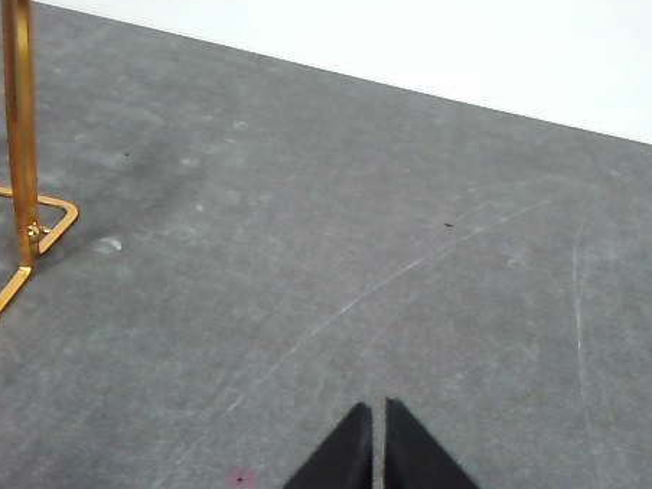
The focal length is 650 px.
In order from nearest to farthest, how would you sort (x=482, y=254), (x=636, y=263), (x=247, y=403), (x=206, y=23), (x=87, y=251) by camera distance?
(x=247, y=403) < (x=87, y=251) < (x=482, y=254) < (x=636, y=263) < (x=206, y=23)

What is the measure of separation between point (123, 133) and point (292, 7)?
283 millimetres

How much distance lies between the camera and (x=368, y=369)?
0.314 m

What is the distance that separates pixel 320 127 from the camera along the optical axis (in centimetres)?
57.1

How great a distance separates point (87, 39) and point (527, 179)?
16.85 inches

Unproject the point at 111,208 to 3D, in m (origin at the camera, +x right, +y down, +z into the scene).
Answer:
(-0.126, -0.021, 0.398)

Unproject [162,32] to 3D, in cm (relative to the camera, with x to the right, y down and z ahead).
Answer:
(-17.1, -22.2, 71.0)

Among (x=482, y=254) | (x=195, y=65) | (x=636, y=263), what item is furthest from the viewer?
(x=195, y=65)

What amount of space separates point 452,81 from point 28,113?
1.646ft

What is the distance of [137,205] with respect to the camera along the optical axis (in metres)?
0.404

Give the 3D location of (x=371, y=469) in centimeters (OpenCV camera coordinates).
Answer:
(0.7, 3.7, 10.6)

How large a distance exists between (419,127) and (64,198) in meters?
0.340

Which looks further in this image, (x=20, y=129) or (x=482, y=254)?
(x=482, y=254)

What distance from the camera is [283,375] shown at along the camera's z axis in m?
0.301

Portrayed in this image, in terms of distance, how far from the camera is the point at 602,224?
1.677ft

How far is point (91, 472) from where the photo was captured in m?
0.242

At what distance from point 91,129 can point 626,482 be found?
40.9 cm

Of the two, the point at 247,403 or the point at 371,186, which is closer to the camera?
the point at 247,403

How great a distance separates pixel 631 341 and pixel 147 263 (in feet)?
0.926

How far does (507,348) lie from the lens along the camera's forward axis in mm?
348

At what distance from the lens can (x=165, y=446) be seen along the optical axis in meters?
0.257

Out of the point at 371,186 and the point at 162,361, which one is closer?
the point at 162,361

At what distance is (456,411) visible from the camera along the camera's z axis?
0.301 meters
